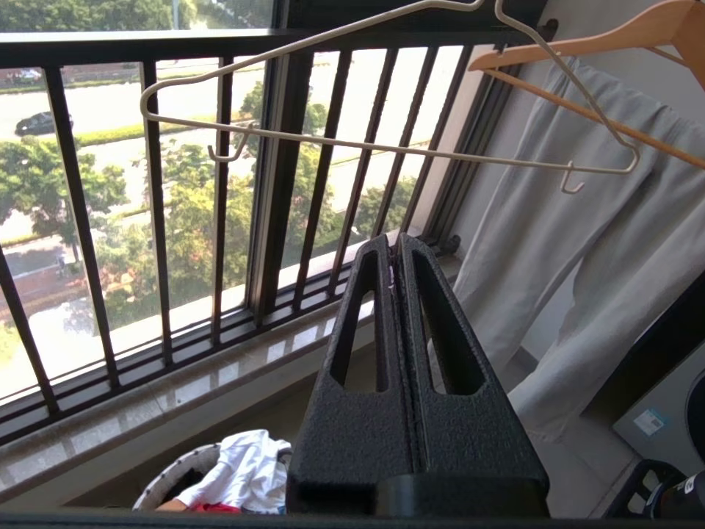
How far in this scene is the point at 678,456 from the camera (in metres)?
1.500

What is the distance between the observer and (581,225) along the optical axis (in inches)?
34.75

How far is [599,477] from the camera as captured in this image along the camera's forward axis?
5.305ft

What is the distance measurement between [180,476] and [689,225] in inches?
42.59

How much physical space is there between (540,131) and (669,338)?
96.9 centimetres

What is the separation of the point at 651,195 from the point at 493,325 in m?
0.406

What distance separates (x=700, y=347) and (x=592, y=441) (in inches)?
20.62

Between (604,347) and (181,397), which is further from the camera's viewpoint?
(181,397)

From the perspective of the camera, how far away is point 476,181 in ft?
5.795

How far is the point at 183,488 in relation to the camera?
3.361ft

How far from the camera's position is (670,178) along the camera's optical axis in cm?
78.4

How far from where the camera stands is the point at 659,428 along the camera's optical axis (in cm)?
152.7

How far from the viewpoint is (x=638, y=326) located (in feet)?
2.767

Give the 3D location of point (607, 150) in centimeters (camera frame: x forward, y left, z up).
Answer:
(82.8, -44.0, 19.7)

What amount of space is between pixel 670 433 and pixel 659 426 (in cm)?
3.3

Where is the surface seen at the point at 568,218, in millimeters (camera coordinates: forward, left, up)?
(895, -401, 85)

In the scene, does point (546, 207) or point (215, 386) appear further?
point (215, 386)

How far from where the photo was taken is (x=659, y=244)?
2.699ft

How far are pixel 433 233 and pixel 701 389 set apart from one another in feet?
3.217

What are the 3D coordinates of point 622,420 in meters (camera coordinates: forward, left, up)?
(1.621, -0.918, -0.531)
